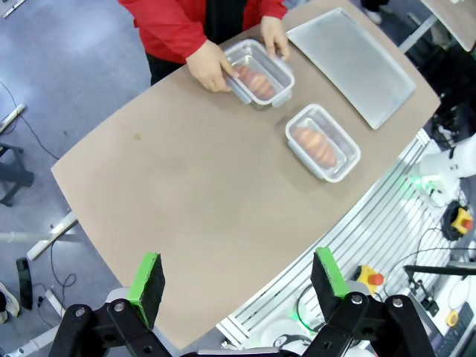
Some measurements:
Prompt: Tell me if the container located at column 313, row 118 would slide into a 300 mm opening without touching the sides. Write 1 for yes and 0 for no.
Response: 1

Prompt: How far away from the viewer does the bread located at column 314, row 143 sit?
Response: Around 655 mm

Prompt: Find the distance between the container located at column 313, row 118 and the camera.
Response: Around 695 mm

